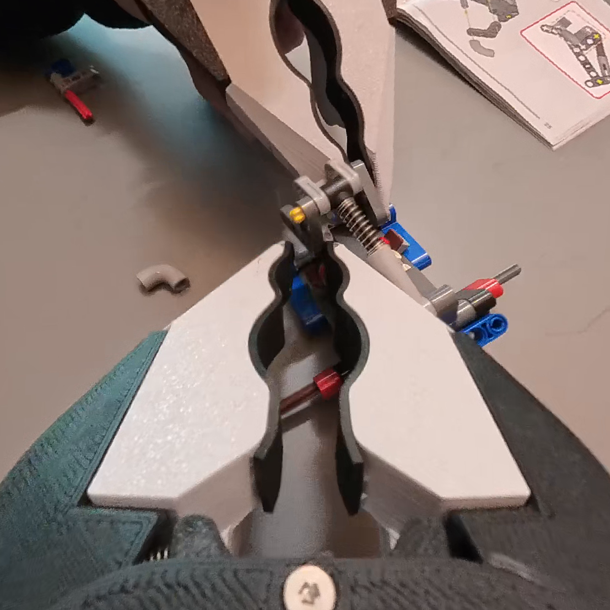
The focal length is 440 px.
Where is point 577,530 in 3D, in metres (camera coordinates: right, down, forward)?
(0.037, 0.030, 0.061)

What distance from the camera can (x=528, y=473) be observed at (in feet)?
0.221

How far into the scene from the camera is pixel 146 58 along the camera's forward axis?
252 millimetres

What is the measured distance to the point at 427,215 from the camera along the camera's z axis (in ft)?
0.663

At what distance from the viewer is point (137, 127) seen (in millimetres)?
230

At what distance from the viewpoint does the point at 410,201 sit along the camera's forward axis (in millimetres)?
205

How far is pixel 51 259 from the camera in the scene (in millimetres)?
197

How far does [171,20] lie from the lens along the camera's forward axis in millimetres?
135

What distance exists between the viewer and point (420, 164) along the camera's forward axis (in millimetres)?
215

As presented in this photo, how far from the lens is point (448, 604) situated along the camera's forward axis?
0.050 meters
